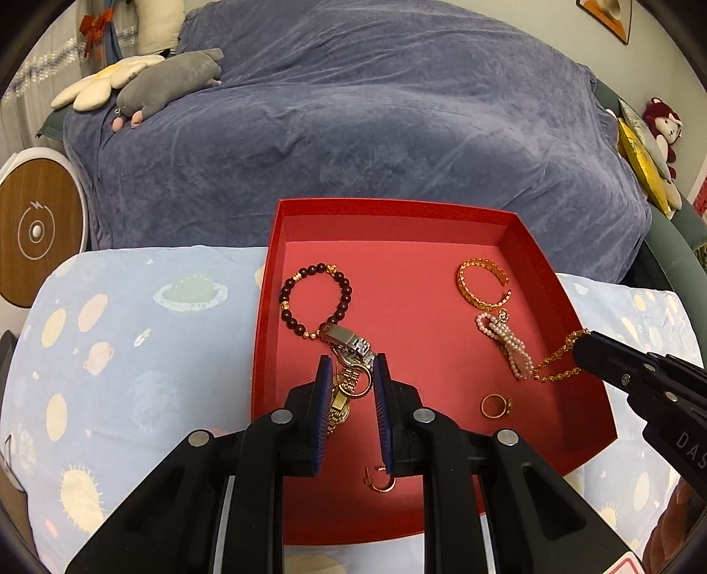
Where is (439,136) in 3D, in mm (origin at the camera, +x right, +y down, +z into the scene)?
(200, -380, 545)

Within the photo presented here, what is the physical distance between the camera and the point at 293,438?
72mm

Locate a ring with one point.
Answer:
(495,404)

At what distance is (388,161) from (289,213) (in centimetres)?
45.4

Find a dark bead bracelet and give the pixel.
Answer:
(316, 300)

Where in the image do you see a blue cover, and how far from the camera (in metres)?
[375,110], 0.543 metres

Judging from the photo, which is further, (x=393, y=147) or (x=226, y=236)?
(x=226, y=236)

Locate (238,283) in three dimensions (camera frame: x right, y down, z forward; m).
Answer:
(-0.100, -0.011, 0.220)

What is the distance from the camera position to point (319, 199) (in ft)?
0.717

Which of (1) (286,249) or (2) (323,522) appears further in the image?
(1) (286,249)

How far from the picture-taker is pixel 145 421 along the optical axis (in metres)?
0.140

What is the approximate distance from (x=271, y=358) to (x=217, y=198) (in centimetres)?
64.5

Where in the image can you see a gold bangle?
(481, 282)

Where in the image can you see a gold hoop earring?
(358, 396)

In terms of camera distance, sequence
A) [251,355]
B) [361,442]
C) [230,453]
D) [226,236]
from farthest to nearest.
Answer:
[226,236] > [251,355] > [361,442] > [230,453]

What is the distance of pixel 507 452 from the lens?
5.6 cm

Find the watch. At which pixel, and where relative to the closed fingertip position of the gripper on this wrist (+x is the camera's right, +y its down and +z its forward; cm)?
(349, 345), offset (-0.4, -0.4, 4.3)

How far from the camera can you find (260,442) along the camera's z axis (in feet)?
0.212

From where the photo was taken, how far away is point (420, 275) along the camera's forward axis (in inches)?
9.51

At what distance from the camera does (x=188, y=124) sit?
0.508 metres

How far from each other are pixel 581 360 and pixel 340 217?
0.699ft

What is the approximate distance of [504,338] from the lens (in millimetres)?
196

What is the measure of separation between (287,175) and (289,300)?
1.675 ft
